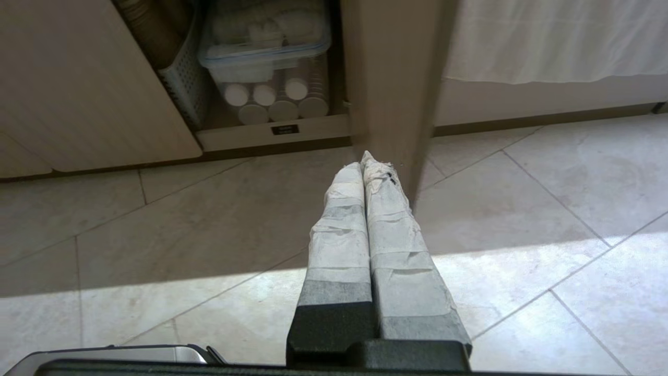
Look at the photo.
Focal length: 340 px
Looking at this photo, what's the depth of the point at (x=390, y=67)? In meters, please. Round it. Around 0.37 m.
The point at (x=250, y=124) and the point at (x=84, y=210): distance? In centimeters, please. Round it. 52 cm
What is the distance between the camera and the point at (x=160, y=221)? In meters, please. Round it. About 0.89 m.
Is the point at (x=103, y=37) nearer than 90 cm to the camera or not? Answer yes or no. yes
